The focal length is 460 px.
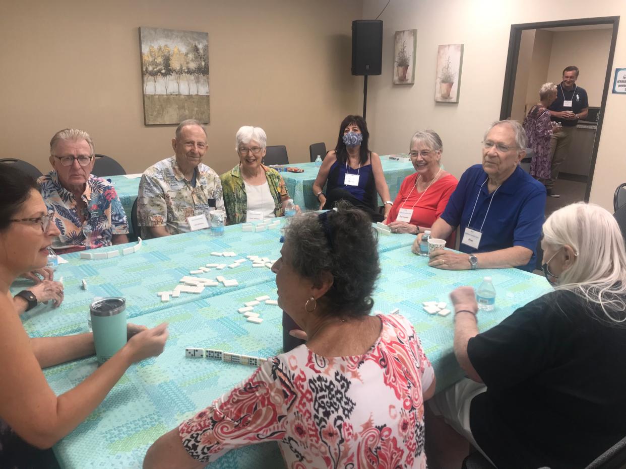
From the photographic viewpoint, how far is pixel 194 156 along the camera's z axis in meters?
3.03

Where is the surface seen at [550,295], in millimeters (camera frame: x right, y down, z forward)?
(687, 177, 1343)

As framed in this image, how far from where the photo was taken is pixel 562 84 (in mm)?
7711

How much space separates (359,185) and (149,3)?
354 cm

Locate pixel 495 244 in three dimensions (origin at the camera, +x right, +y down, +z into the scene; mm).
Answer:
(1042, 59, 2646)

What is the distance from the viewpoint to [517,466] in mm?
1402

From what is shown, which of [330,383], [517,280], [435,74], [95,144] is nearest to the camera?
[330,383]

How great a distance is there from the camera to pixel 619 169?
17.2 feet

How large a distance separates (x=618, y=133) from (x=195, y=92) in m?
5.05

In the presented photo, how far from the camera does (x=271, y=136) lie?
6977mm

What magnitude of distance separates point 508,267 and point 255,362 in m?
1.47

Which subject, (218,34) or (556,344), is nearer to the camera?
(556,344)

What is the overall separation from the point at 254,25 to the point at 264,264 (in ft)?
17.3

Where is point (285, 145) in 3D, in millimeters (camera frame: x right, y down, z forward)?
(-426, -1388, 7199)

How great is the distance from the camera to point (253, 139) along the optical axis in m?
3.37

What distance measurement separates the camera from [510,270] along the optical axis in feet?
7.37

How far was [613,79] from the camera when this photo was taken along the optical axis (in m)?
5.15

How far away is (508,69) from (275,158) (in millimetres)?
3215

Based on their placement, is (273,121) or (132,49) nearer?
(132,49)

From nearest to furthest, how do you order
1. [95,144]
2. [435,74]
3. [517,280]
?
1. [517,280]
2. [95,144]
3. [435,74]

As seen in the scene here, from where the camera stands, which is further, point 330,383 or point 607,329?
point 607,329

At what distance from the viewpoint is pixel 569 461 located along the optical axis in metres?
1.32

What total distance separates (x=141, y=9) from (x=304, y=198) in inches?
124
